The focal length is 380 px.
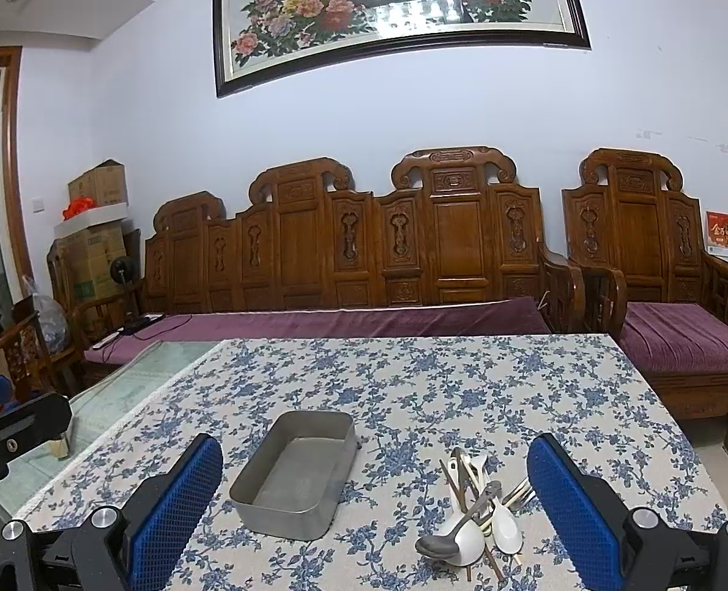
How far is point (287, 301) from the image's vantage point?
1.736 metres

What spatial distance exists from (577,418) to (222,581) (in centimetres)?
57.0

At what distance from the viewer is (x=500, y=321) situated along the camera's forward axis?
1255 mm

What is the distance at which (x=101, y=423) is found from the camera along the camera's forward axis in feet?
2.193

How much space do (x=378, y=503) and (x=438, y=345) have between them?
502 mm

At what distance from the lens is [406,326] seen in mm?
1329

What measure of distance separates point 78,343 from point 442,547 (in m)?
2.043

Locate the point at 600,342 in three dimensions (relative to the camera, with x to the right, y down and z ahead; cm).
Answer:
(56.4, 10.0, 76.8)

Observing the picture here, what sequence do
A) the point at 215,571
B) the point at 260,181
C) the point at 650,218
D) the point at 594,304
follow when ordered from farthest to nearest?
the point at 260,181 → the point at 650,218 → the point at 594,304 → the point at 215,571

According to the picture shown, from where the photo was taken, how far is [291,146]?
66.33 inches

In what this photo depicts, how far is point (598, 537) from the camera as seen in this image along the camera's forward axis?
0.061m

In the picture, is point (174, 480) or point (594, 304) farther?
point (594, 304)

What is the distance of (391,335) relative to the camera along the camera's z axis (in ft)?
4.138

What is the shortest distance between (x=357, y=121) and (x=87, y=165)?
198.3cm

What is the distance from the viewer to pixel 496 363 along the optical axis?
74.5cm

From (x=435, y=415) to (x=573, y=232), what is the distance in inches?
46.23

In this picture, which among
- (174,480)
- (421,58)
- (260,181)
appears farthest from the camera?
(260,181)

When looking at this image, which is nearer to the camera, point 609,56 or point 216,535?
point 216,535

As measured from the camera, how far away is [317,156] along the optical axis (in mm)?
1666

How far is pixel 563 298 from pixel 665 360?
0.375 metres

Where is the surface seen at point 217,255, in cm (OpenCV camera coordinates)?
(-75.8, -21.7, 184.9)

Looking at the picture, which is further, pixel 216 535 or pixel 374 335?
pixel 374 335

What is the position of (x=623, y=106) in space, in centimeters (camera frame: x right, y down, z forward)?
(111.6, -87.4, 121.3)
